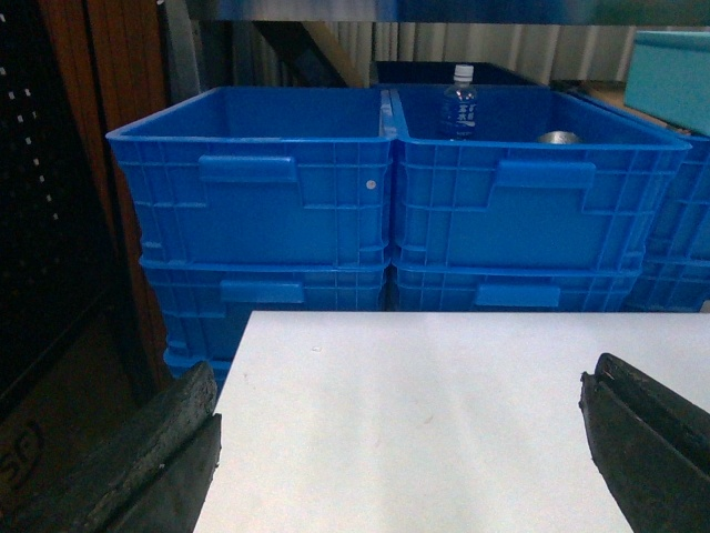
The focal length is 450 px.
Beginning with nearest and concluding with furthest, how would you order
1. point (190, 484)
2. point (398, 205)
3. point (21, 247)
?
point (190, 484), point (398, 205), point (21, 247)

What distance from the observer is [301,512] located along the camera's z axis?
1.100ft

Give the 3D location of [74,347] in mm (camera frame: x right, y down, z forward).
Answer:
(-564, 137, 867)

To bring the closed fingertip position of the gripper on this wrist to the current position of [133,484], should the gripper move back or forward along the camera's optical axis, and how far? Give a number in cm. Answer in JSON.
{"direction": "back", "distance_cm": 2.6}

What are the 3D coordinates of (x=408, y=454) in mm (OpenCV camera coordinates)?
(37, 152, 382)

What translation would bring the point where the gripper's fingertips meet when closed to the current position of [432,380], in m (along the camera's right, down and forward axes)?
(0.060, 0.084, 0.362)

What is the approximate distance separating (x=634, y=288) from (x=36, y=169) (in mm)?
950

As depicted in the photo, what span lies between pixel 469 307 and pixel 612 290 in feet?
0.593

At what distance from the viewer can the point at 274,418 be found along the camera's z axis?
0.416m

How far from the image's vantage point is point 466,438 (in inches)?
15.70

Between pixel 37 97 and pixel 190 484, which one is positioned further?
pixel 37 97

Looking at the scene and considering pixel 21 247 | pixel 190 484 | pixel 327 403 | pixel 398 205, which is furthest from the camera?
pixel 21 247

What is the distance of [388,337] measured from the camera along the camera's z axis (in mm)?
518

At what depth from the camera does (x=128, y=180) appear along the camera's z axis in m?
0.499

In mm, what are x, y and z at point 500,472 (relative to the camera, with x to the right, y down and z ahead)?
(111, 161, 368)

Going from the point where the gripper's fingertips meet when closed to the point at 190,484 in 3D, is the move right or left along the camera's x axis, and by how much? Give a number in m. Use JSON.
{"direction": "left", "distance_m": 0.043}

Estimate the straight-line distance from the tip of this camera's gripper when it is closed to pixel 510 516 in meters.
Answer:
0.300

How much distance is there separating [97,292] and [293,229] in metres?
0.605

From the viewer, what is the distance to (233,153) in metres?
0.474

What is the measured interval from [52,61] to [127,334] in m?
0.557

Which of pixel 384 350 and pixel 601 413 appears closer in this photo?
pixel 601 413

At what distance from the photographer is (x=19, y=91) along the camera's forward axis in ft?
2.322

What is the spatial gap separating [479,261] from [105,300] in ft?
2.577

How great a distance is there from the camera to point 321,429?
1.331 feet

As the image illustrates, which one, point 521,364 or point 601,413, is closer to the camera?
point 601,413

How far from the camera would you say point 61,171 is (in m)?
0.793

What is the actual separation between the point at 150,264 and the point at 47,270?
38.2 centimetres
